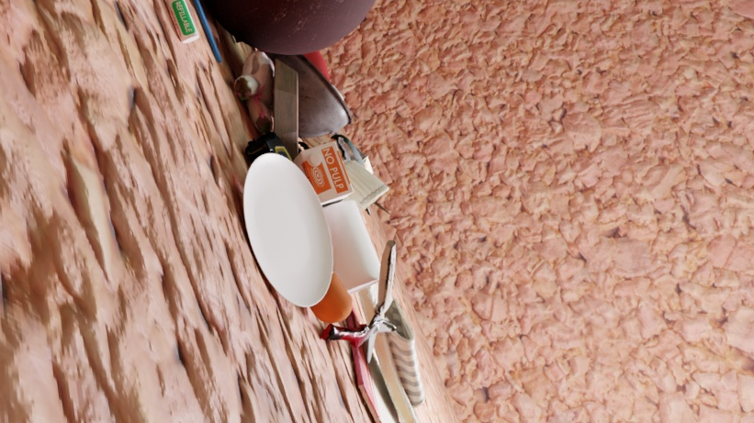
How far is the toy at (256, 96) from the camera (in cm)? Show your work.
Opposite edges: (259, 50), (257, 132)
Actual size ≈ 9.4 cm
Apparent size = √((259 − 257)² + (132 − 50)²) = 82 px
Focal length ≈ 840 px
Depth = focal length × actual size ÷ apparent size = 840 × 9.4 ÷ 82 = 96.3 cm
